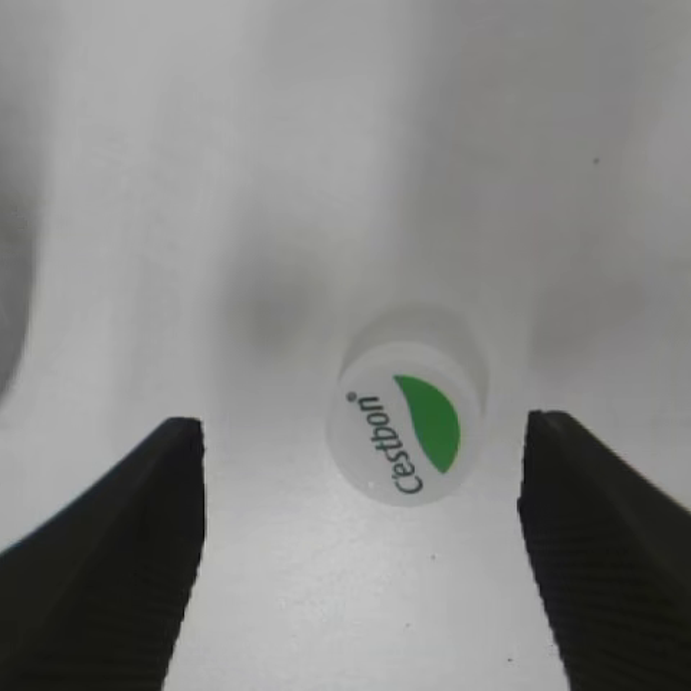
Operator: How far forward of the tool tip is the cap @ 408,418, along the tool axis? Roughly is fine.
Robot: 1 in
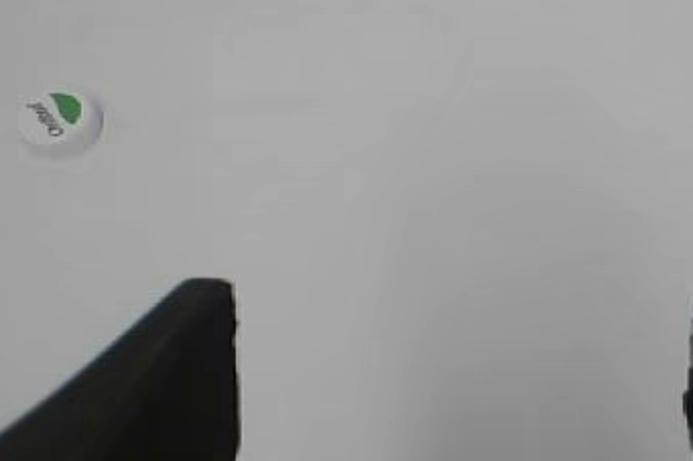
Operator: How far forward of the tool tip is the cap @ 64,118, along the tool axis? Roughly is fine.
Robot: 11 in
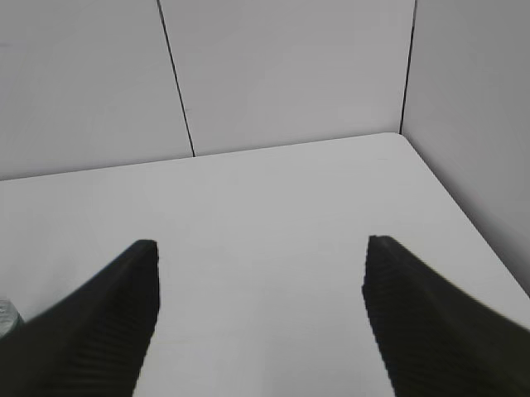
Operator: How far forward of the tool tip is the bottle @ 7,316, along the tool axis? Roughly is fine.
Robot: 8 in
